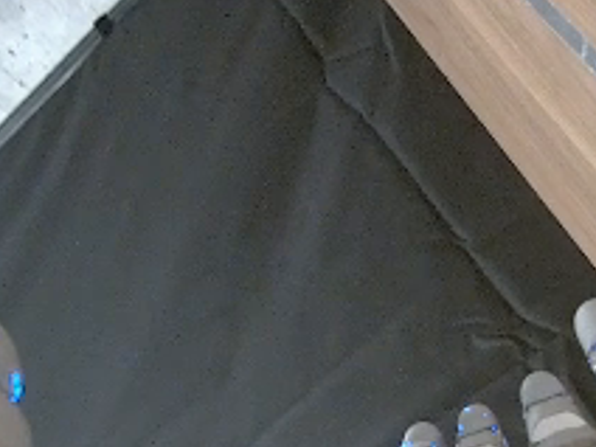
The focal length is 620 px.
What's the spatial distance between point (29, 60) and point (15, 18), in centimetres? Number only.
6.6

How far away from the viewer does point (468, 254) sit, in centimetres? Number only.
55.5

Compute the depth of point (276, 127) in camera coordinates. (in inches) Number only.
29.6

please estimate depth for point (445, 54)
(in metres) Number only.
0.600

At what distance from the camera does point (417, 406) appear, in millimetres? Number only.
513

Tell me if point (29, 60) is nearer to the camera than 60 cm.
no

